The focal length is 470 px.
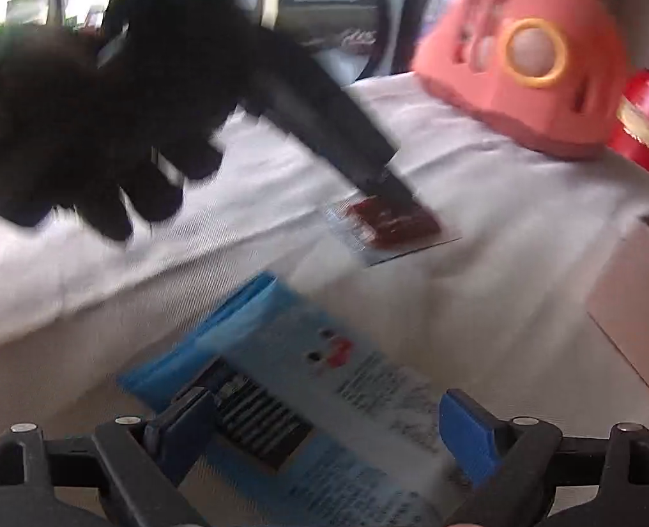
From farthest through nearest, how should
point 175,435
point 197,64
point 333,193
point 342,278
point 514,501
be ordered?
point 333,193 → point 342,278 → point 197,64 → point 175,435 → point 514,501

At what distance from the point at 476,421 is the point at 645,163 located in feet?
3.194

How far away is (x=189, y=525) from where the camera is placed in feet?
0.187

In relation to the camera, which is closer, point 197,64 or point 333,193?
point 197,64

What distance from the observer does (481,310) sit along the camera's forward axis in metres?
0.238

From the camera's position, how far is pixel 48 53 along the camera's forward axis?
13.4cm

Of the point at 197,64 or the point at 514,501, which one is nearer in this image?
the point at 514,501

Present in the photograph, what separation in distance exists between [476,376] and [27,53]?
225 mm

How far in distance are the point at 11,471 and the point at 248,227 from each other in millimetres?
210

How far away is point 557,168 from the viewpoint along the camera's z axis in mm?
365

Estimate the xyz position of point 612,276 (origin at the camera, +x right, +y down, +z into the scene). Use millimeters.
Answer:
(153, 5, 222)

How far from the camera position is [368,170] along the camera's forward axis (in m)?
0.205

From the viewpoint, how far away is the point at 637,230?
0.668 feet

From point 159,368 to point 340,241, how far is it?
125 millimetres

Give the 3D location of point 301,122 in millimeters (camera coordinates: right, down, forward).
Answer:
(-9, -60, 196)

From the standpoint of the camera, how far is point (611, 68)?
1.063ft

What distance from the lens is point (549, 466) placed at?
73 mm

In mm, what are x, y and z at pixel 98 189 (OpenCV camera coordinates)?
(-84, -28, 162)

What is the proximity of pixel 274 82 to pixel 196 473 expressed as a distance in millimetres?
147

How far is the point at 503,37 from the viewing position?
34.2 centimetres

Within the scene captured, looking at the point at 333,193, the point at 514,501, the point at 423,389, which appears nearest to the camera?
the point at 514,501

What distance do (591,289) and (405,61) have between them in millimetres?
1139

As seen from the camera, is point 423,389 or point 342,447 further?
point 423,389
